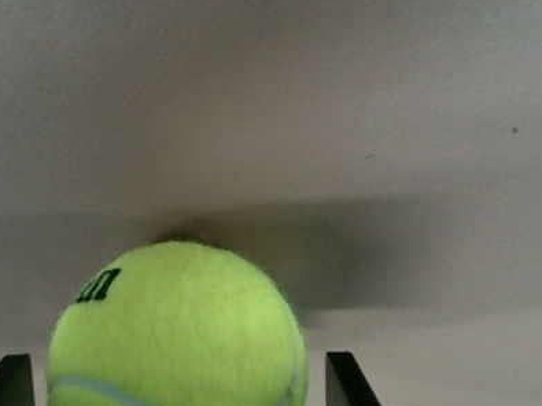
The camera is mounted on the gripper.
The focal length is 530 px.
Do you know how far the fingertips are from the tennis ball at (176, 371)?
5.4 cm
